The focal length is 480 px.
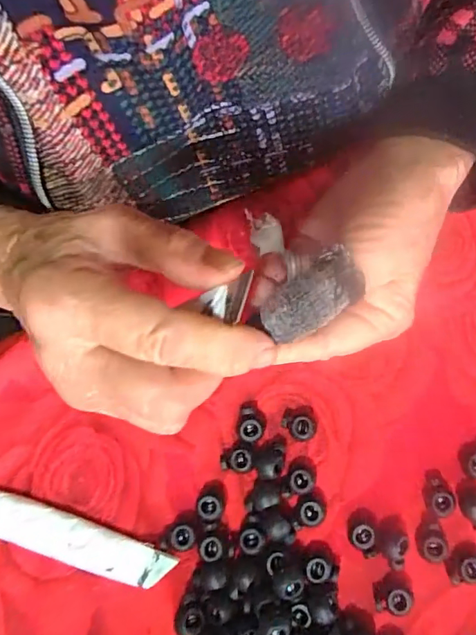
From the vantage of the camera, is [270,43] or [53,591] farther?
[53,591]

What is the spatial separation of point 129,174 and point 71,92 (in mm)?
51

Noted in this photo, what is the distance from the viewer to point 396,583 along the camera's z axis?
0.243 meters

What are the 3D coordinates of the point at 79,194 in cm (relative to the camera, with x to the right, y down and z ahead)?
(-7.3, -5.9, 23.8)

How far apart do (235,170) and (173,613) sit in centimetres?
23.4

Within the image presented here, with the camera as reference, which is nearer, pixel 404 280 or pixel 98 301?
pixel 98 301

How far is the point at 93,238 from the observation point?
0.194 m

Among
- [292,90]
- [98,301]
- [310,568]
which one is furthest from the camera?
[310,568]

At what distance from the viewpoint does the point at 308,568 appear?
24.3 centimetres

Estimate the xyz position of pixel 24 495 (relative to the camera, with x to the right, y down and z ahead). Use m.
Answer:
(-0.109, 0.093, 0.271)

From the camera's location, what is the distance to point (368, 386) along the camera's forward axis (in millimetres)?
268

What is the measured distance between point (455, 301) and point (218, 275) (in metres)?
0.163

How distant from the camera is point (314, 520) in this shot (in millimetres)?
247

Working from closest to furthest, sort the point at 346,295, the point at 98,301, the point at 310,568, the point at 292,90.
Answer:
1. the point at 98,301
2. the point at 346,295
3. the point at 292,90
4. the point at 310,568

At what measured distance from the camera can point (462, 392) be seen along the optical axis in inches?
10.20

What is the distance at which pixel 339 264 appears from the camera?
192 mm

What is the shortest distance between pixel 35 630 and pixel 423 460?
0.709 feet

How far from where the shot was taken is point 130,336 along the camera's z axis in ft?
0.550

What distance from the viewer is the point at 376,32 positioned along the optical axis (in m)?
0.215

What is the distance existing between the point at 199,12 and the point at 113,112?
5.4 centimetres

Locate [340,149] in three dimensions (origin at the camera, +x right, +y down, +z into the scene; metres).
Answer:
(0.058, -0.093, 0.258)

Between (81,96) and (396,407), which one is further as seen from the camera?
(396,407)

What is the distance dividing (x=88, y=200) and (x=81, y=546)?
0.173 m
